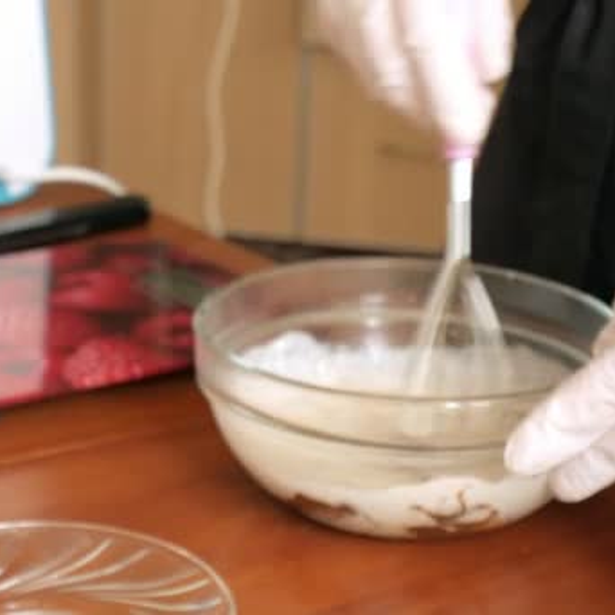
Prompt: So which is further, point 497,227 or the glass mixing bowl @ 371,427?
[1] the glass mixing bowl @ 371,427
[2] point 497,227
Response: [2]

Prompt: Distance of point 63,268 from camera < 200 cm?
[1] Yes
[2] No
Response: [1]

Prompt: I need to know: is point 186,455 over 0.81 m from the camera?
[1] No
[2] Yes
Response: [2]

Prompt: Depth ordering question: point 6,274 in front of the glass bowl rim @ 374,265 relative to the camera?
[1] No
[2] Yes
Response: [1]

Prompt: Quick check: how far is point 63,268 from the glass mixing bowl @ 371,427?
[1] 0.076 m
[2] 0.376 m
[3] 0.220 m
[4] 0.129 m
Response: [2]

